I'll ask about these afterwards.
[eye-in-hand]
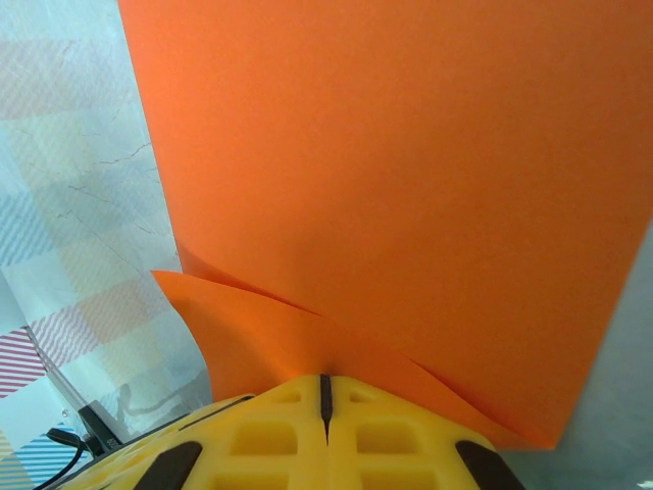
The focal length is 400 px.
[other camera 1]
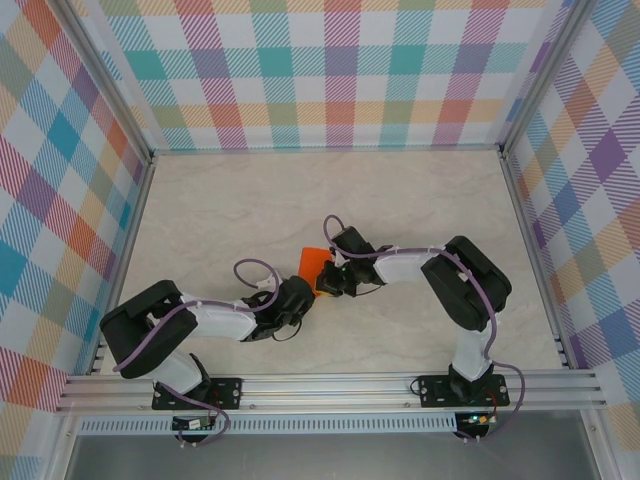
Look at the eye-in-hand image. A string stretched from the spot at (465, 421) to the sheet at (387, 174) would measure four centimetres.
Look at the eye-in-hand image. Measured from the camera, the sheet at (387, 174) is six centimetres away.
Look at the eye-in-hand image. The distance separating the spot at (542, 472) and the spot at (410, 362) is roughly three centimetres.
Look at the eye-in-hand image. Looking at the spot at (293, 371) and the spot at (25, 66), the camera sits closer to the spot at (293, 371).
